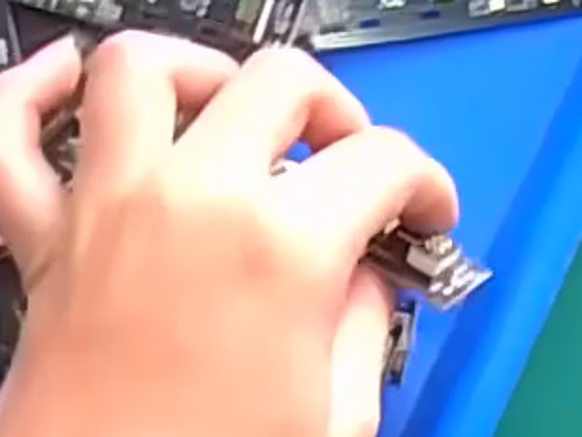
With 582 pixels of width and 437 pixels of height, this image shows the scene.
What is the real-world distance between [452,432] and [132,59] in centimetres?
12.3

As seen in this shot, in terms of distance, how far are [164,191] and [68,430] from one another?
0.162ft

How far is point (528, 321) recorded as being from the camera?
0.932 ft

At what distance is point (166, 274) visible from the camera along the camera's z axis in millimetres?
213

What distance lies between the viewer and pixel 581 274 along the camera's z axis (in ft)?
1.036

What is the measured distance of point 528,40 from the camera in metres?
0.313

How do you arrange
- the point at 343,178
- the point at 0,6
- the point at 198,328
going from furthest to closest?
1. the point at 0,6
2. the point at 343,178
3. the point at 198,328

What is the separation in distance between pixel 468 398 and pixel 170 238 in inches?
4.13

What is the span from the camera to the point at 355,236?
22.3 centimetres

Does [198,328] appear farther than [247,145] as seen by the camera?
No

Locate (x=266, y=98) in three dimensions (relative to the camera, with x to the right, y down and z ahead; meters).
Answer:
(-0.005, -0.027, 0.244)

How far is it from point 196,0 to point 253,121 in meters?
0.070

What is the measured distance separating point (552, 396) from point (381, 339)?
8.0 cm

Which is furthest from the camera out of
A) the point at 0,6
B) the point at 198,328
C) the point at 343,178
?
the point at 0,6

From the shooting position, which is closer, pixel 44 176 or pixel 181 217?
pixel 181 217

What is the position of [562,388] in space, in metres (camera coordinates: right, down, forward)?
(0.078, 0.049, 0.309)

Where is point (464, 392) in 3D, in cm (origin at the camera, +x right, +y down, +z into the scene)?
(4.5, 4.6, 28.2)

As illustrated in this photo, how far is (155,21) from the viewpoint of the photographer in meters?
0.299

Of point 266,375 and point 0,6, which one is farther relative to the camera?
point 0,6

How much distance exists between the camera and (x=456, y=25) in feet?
1.037

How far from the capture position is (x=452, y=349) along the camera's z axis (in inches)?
11.26

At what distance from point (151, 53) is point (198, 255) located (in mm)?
58

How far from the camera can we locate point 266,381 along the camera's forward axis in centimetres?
20.8
